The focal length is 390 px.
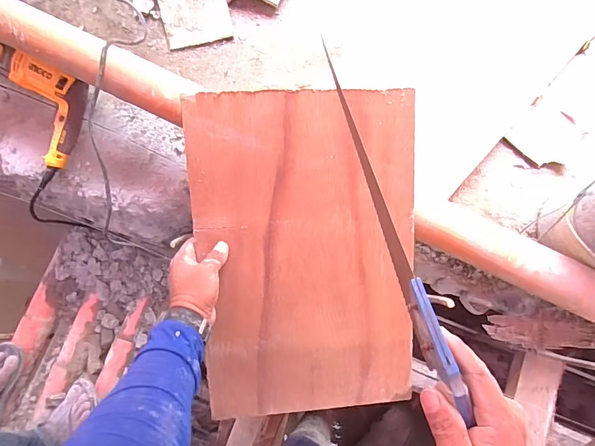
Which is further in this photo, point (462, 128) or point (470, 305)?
point (470, 305)

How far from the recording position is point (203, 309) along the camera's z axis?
52.1cm

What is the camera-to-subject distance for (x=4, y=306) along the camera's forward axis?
151.0 centimetres

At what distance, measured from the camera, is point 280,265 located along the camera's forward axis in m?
0.588

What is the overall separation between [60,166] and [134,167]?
0.139 meters

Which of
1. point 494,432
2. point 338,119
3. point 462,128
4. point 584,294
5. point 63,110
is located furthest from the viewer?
point 63,110

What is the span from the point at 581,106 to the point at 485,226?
34.9 cm

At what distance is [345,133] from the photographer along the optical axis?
0.550 meters

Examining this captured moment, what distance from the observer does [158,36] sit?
0.875 metres

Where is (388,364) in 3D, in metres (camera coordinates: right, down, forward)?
(0.149, 0.229, 0.620)

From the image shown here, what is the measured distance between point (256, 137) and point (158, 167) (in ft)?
1.200

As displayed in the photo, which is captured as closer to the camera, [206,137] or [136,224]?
[206,137]

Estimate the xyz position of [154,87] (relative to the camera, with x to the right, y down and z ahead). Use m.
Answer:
(-0.243, -0.232, 0.681)

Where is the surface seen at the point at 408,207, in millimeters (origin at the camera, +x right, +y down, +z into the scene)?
(167, -24, 572)

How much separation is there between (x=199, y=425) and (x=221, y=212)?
3.215 ft

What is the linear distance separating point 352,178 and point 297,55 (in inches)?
16.38

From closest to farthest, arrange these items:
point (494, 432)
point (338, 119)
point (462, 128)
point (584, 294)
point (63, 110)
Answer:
point (494, 432), point (338, 119), point (584, 294), point (462, 128), point (63, 110)

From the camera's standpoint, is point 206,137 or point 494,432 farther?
point 206,137

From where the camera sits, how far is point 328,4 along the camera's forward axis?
855 millimetres

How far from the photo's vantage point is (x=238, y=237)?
574 millimetres

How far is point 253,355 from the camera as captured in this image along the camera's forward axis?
1.998 ft

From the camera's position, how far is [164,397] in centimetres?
40.9

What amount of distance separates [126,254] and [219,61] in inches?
23.75
